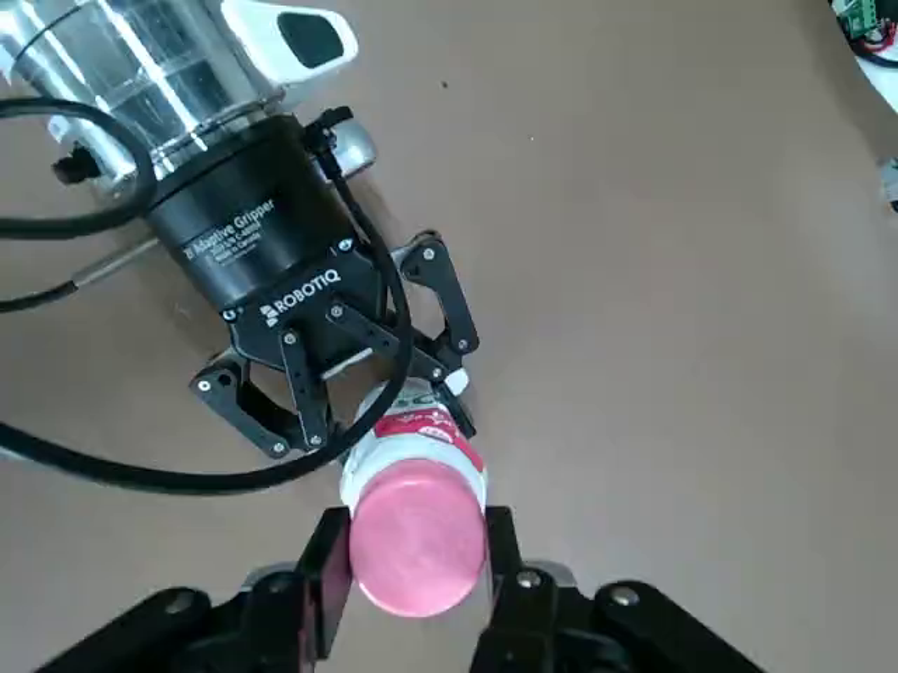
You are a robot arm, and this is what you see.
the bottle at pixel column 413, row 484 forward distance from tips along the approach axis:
0.8 cm
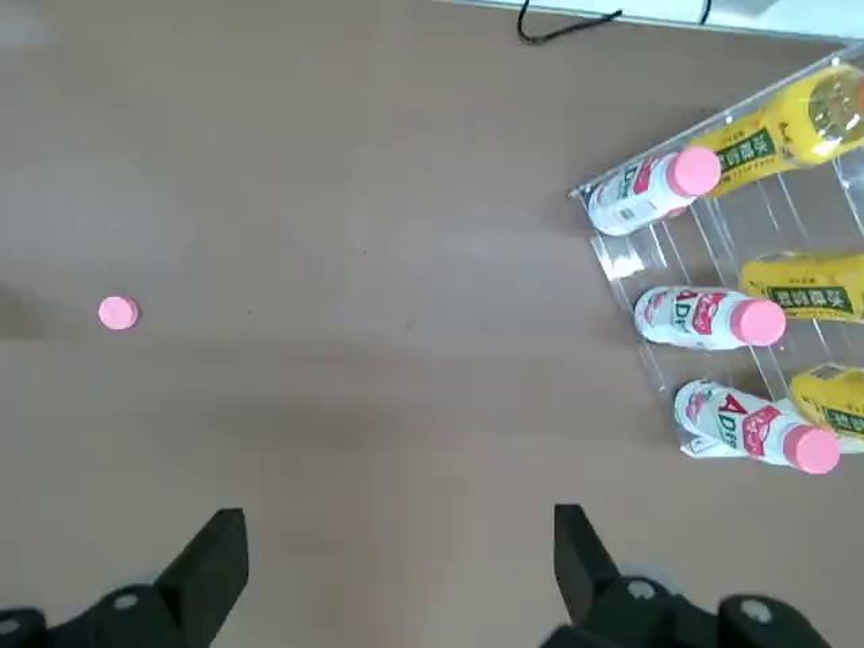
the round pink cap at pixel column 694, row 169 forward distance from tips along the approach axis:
29.3 cm
